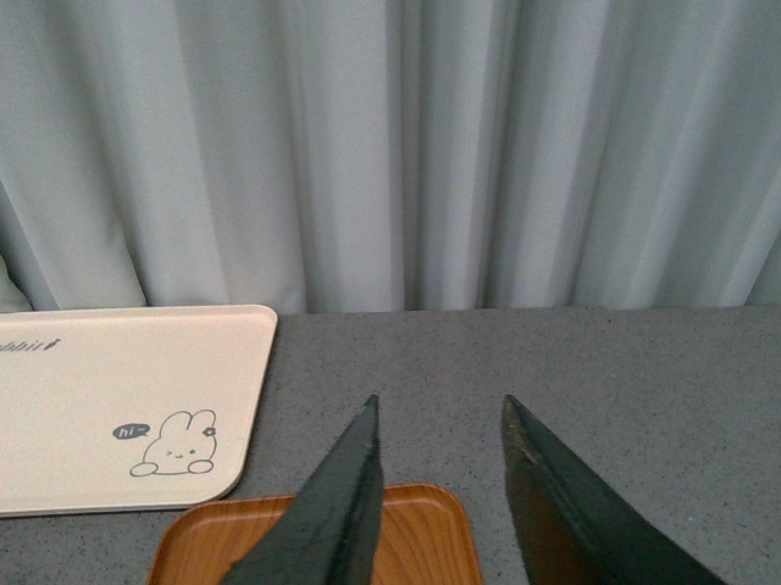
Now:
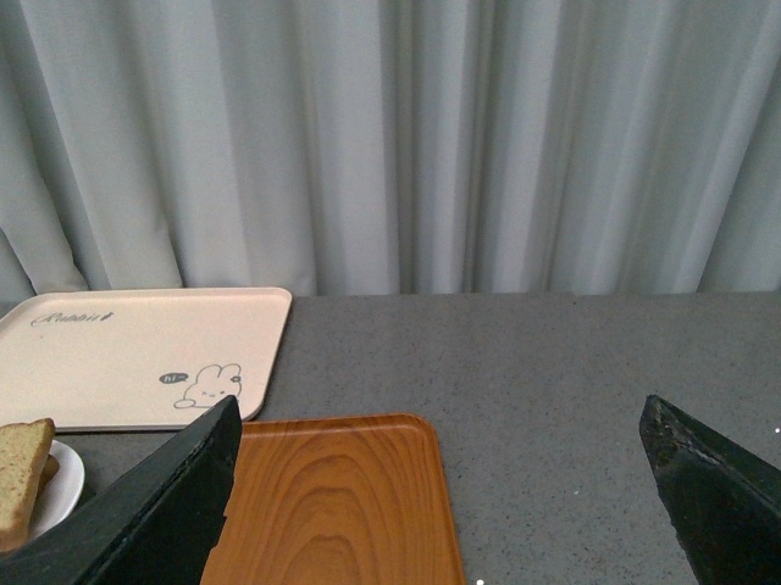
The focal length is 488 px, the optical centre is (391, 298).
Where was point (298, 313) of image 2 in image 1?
[285, 338]
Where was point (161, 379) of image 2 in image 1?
[115, 433]
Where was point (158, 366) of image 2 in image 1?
[111, 414]
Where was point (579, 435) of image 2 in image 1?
[642, 508]
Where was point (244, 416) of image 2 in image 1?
[219, 490]
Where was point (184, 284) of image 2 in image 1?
[147, 301]
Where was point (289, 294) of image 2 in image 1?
[274, 313]
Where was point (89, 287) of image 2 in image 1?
[32, 306]
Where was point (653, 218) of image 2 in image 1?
[700, 221]
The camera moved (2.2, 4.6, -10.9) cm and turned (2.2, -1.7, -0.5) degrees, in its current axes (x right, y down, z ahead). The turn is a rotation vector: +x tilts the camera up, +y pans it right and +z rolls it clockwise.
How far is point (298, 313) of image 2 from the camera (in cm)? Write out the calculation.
Match in image 1: (285, 338)
Lens distortion: small
Corrected for the turn = (285, 338) rotated by (-2.2, 1.7, 0.5) degrees = (299, 356)
Disparity in y = 356 - 313 = 43 px
Pixels from centre = 356 - 298 = 58 px
Depth = (focal length * move down - pixels from centre * move ahead) / disparity = (488 * 4.6 - 58 * (-10.9)) / 43 = (2244.8 - (-632.2)) / 43 = 2877 / 43 = 66.9 cm
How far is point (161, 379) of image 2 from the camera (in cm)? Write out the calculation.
Match in image 1: (115, 433)
Lens distortion: small
Corrected for the turn = (115, 433) rotated by (-2.2, 1.7, 0.5) degrees = (130, 449)
Disparity in y = 449 - 379 = 70 px
Pixels from centre = 449 - 298 = 151 px
Depth = (focal length * move down - pixels from centre * move ahead) / disparity = (488 * 4.6 - 151 * (-10.9)) / 70 = (2244.8 - (-1645.9)) / 70 = 3890.7 / 70 = 55.6 cm
